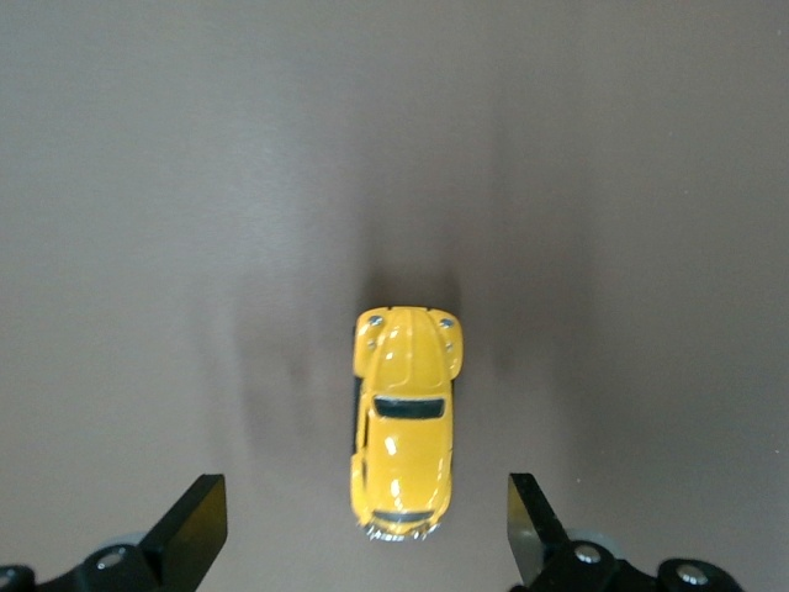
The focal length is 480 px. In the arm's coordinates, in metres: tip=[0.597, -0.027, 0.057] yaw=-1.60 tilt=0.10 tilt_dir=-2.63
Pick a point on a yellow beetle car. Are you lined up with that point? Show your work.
Yellow beetle car: pixel (407, 345)
Spot straight below the gripper: (369, 442)
Gap right in the picture ≈ 0.017 m
Gap up in the picture ≈ 0.038 m
Picture right, in the arm's axes = (cos(yaw), sin(yaw)) = (cos(-1.60), sin(-1.60)) = (-0.029, -1.000)
Picture up, in the arm's axes = (-sin(yaw), cos(yaw)) = (1.000, -0.029)
Move = gap right × picture right + gap up × picture up = 0.017 × (-0.029, -1.000) + 0.038 × (1.000, -0.029) = (0.038, -0.018) m
New position = tip + move = (0.597, -0.027) + (0.038, -0.018) = (0.635, -0.045) m
Length of the move = √(0.038² + (-0.018)²) = 0.042 m
Lined up (within 0.02 m)? 0.042 ≥ 0.02, so no
